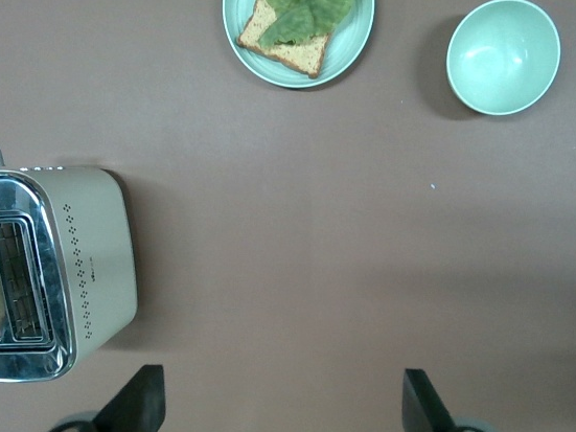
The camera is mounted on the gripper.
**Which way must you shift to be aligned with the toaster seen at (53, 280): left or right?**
Left, no doubt.

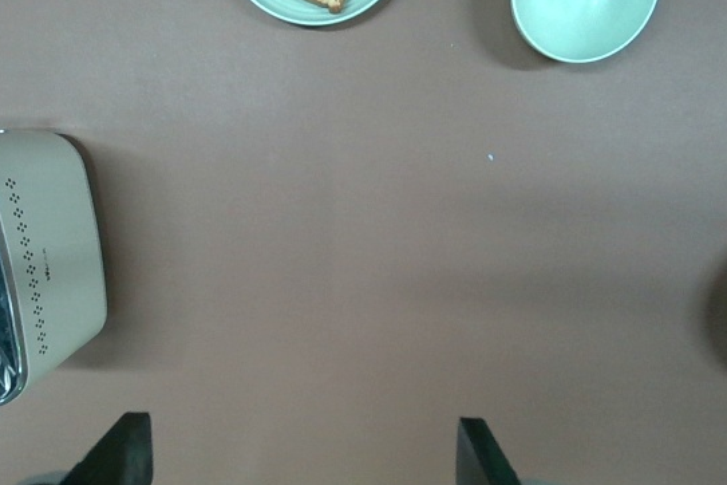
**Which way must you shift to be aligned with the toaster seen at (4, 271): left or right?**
Left, no doubt.

